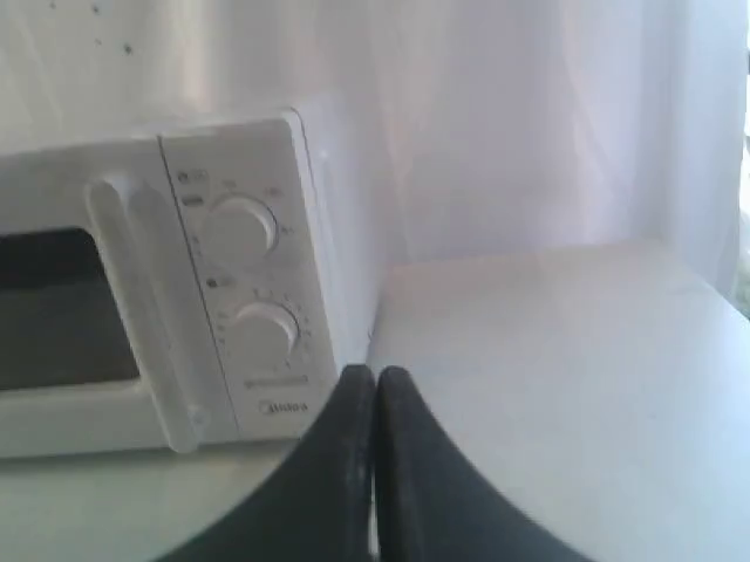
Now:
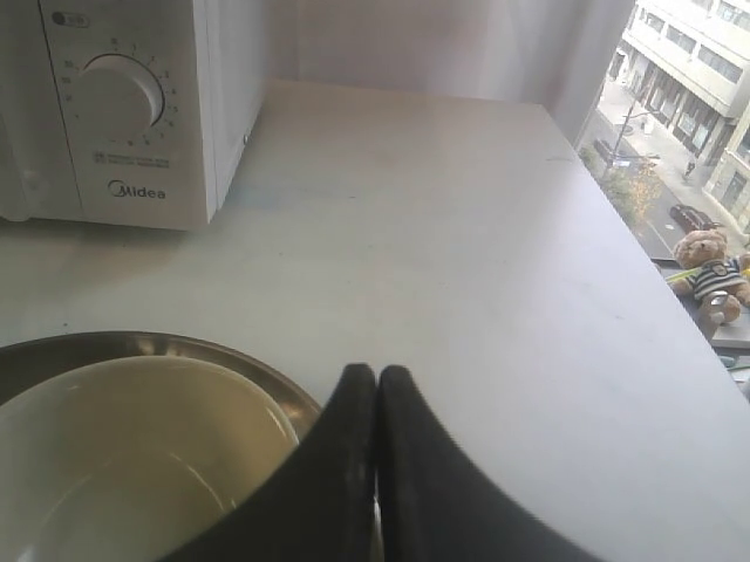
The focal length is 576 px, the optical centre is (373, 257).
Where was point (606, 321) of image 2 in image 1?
out of view
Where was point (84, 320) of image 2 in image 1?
hidden
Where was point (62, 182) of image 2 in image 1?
[222, 411]
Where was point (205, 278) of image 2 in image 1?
hidden
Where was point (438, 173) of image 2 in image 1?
[560, 330]
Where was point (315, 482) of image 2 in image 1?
on the gripper
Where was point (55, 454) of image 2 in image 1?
out of view
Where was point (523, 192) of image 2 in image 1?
[655, 335]
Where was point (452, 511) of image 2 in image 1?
on the gripper
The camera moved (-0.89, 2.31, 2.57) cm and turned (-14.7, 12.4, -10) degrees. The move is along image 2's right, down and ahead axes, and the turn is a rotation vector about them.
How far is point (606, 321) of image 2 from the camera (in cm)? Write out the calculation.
Same point in image 1: out of view, so can't triangulate
Depth ≈ 38.4 cm
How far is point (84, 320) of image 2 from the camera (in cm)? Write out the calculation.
Same point in image 1: hidden, so can't triangulate
Depth ≈ 33.3 cm
